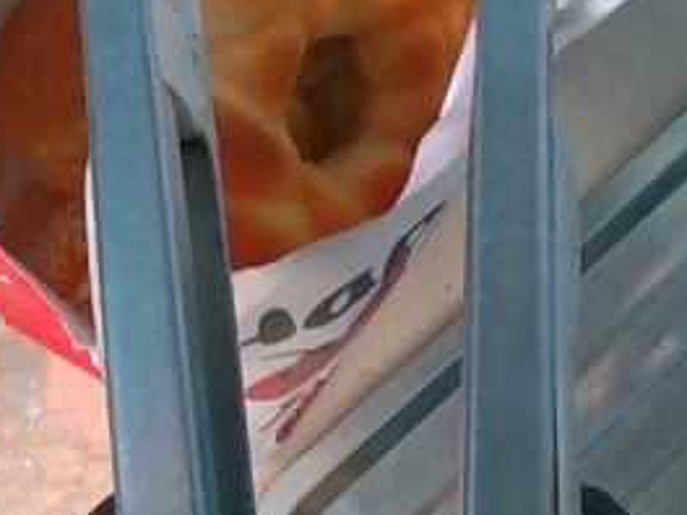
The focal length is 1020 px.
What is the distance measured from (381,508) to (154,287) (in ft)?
0.965

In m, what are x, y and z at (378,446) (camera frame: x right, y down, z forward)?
(0.012, 0.067, 0.368)

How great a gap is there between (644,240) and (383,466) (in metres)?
0.129

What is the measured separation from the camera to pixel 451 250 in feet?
1.261

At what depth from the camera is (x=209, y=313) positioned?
3.74 inches

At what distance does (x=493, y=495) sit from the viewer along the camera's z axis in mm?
78

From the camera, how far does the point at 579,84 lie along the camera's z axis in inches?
15.77

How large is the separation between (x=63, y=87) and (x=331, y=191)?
8.9cm

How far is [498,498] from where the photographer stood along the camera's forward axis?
0.256 feet

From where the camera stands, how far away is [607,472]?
0.368m

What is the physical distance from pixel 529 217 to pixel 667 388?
31.3 cm

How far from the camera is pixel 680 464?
368 mm

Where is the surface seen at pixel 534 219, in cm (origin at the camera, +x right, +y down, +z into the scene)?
(1.5, -0.3, 8.3)

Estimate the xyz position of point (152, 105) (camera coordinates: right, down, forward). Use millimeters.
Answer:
(-17, -13, 88)

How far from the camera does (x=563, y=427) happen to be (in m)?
0.080

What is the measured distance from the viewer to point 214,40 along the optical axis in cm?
24.5

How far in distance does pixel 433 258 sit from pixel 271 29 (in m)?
0.154

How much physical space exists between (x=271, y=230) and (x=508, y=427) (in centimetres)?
17.2
